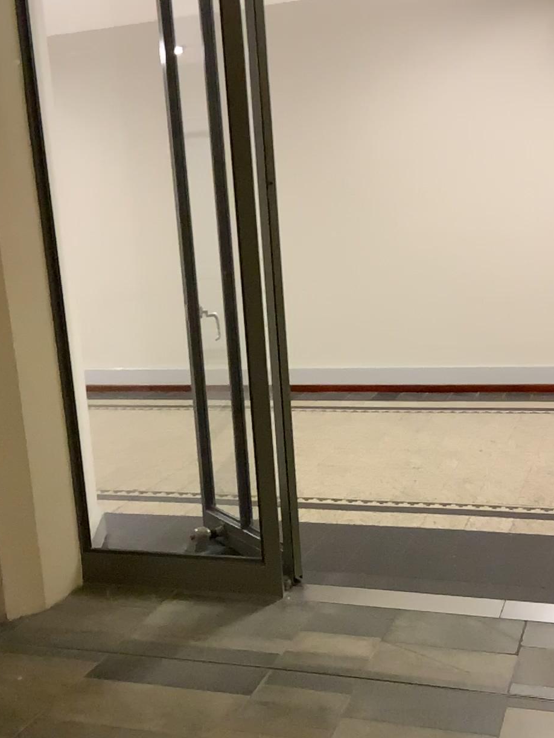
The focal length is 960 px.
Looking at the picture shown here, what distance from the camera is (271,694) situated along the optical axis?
2.92 m

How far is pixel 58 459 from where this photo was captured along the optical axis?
12.5 feet

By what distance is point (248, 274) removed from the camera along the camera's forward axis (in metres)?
3.49

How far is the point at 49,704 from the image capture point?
2977 millimetres

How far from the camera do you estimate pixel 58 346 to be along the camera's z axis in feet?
12.5

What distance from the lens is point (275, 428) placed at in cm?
359

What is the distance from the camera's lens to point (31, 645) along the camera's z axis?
3411 mm

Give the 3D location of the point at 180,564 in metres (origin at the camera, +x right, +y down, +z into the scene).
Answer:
(-0.39, 0.80, 3.92)

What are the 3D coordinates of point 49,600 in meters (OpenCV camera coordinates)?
(-0.89, 0.90, 3.76)

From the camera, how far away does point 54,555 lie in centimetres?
379

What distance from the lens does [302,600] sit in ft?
12.0

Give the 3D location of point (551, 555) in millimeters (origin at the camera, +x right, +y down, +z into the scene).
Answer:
(1118, 758, 3881)
